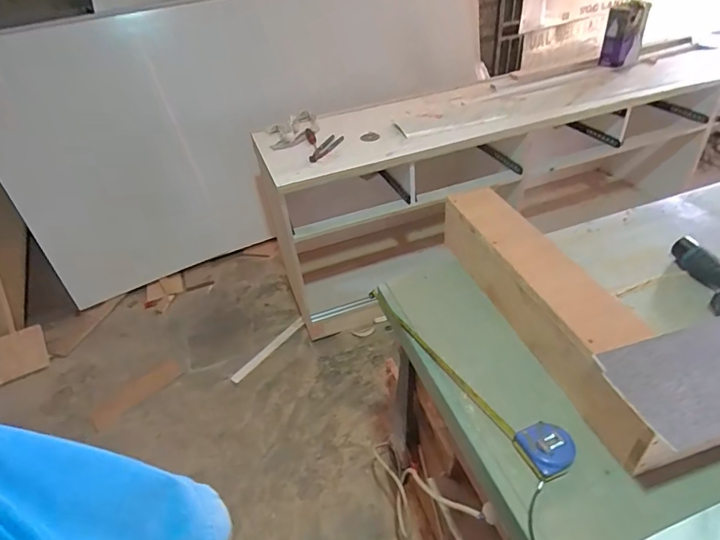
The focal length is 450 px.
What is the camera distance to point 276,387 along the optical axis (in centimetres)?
182.2

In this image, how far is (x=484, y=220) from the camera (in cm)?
90.1

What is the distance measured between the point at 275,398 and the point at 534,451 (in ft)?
4.480

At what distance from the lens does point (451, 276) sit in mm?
934

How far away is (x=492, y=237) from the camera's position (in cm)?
84.1

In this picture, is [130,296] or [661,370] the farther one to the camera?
[130,296]

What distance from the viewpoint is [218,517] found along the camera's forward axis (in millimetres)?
304

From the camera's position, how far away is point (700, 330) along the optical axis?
0.628 m

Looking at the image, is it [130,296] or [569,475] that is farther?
[130,296]

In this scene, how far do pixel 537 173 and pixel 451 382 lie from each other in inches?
63.01

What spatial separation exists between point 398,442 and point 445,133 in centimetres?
123.4

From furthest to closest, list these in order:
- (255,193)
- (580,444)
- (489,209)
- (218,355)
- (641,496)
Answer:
(218,355), (255,193), (489,209), (580,444), (641,496)

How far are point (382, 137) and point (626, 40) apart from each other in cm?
144.9

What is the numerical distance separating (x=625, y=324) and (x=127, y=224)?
4.856ft

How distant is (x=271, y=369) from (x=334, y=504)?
2.318 ft

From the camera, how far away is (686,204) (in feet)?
3.614

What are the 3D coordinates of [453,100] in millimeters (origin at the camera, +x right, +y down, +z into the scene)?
(435, -787, 2075)

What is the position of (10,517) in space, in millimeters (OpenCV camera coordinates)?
(-150, 106, 191)

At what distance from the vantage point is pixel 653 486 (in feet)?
1.892

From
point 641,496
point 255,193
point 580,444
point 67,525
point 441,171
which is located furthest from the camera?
point 441,171

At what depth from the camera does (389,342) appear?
1.983m

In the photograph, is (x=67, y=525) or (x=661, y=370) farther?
(x=661, y=370)

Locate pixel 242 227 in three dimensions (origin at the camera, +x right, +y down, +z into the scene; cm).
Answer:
(-45.5, -16.3, 172.0)
